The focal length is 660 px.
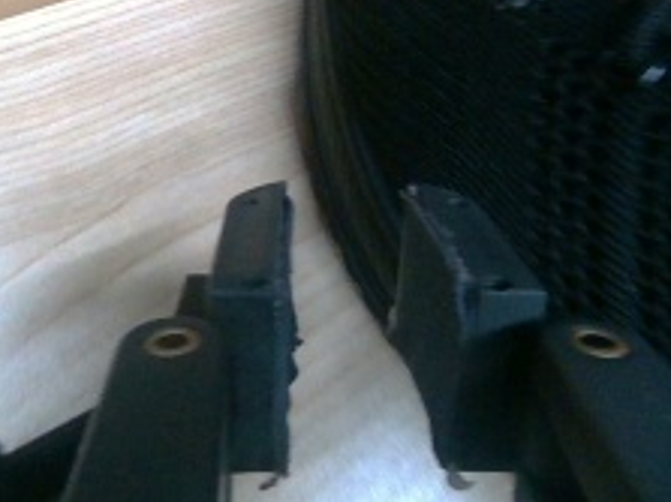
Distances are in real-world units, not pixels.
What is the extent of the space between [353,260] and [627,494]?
0.307 ft

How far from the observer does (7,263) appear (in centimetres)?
13.8

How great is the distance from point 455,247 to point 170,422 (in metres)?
0.043

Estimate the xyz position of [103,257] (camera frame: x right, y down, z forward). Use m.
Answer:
(-0.052, 0.001, 0.143)

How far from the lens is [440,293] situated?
0.084 meters

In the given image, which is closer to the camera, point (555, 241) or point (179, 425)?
point (179, 425)

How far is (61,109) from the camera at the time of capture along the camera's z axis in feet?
0.497

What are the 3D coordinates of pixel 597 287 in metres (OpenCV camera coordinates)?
(0.047, 0.006, 0.122)

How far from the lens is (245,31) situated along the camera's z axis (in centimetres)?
17.0

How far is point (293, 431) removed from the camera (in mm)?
140

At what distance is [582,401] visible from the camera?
65 mm

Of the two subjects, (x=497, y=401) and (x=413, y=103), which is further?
(x=413, y=103)

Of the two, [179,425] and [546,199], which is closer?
[179,425]

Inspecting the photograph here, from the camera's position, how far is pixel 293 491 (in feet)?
0.446

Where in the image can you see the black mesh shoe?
(627, 82)

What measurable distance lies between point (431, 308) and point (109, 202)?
0.295 feet

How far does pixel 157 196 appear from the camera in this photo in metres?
0.150

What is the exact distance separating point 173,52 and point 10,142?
4.6 cm
